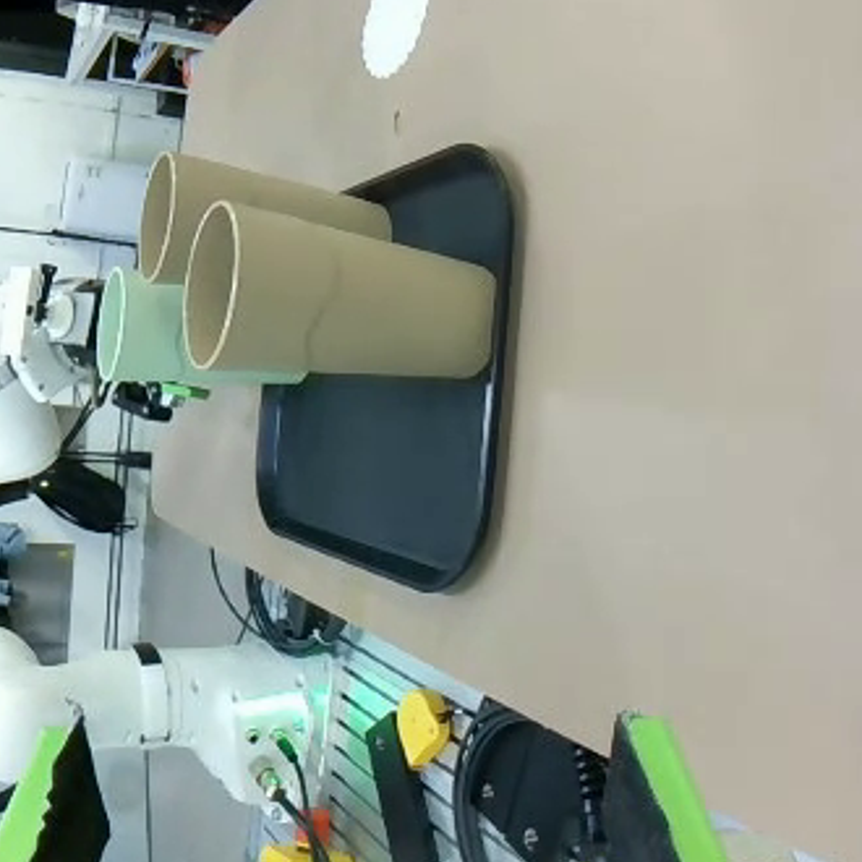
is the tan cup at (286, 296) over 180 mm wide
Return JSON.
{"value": false}

